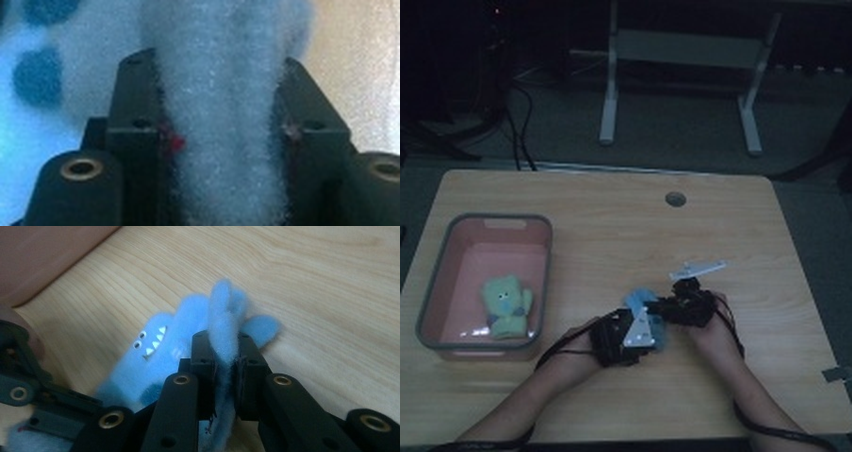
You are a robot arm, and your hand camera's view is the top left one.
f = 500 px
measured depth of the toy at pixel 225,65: 0.086m
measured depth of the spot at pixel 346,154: 0.077m
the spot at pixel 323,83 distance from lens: 0.120m
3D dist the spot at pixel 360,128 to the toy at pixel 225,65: 0.045m
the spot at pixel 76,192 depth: 0.066m
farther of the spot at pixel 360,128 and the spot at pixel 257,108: the spot at pixel 360,128
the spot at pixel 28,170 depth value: 0.097m
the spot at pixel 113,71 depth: 0.099m
